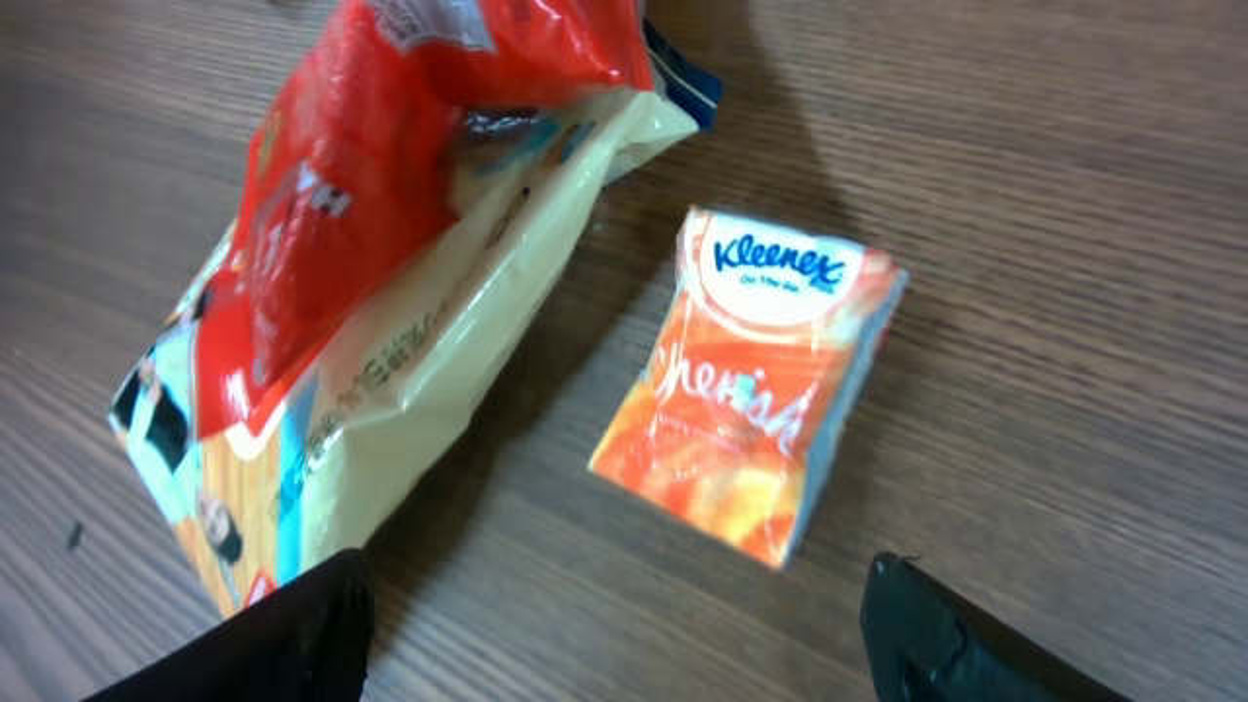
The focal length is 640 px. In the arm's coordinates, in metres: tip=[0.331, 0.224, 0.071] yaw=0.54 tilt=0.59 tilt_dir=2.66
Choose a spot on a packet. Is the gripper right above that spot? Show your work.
Packet: at (722, 437)
Spot straight below the gripper: (695, 516)
Offset right in the image ≈ 0.006 m
Offset up in the image ≈ 0.018 m
Image right, in the arm's axes = (cos(yaw), sin(yaw)) = (cos(0.54), sin(0.54)) = (0.858, 0.514)
Image up, in the arm's axes = (-sin(yaw), cos(yaw)) = (-0.514, 0.858)
Move = offset right * image right + offset up * image up = 0.006 * (0.858, 0.514) + 0.018 * (-0.514, 0.858) = (-0.004, 0.019) m
Target = tip + move = (0.331, 0.224) + (-0.004, 0.019) = (0.327, 0.243) m
Length of the move = sqrt((-0.004)^2 + 0.019^2) = 0.019 m
Lined up (within 0.02 m)? 0.019 < 0.02, so yes
